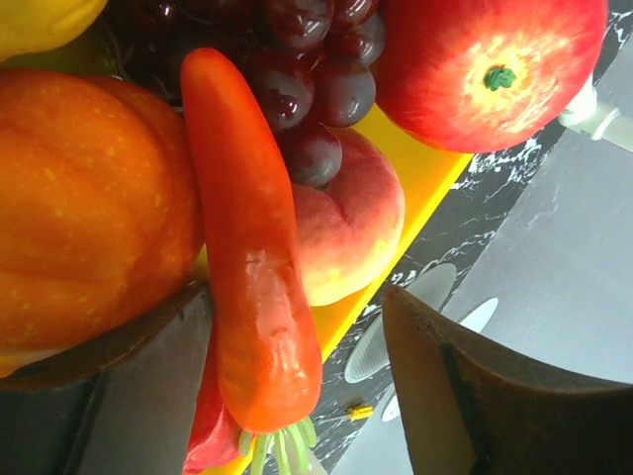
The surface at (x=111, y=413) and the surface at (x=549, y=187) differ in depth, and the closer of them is the surface at (x=111, y=413).
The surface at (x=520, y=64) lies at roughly 12.7 centimetres from the camera.
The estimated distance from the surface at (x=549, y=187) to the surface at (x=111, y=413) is 57.5 centimetres.
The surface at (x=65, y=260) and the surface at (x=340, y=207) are 9.0 centimetres apart.
